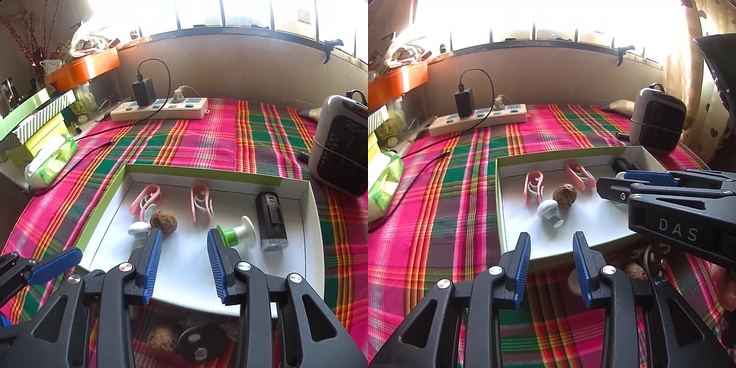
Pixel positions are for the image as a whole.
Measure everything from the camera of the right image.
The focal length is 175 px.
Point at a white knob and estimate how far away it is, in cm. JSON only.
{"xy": [548, 209], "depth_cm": 18.3}
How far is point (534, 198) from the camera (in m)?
0.218
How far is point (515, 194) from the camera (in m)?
0.222
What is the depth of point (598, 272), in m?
0.077
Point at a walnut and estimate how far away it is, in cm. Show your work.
Position in the image: (564, 195)
Edges: (558, 186), (571, 204)
Size in the image = √((571 - 558)² + (204 - 186)²) = 22 px
True size ≈ 2.6 cm
Distance from the camera = focal length · true size / size in the image = 175 · 2.6 / 22 = 20.7 cm
